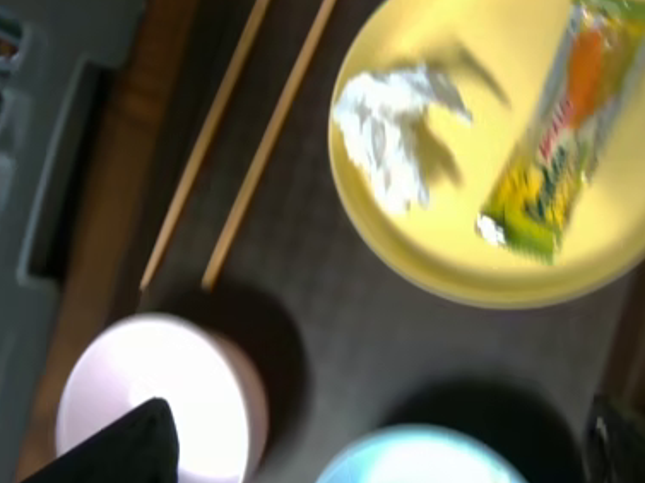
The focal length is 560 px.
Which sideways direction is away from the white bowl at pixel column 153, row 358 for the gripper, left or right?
right
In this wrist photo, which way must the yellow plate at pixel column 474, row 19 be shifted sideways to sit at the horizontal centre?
left
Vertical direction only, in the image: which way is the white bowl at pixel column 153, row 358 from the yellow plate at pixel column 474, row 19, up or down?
down
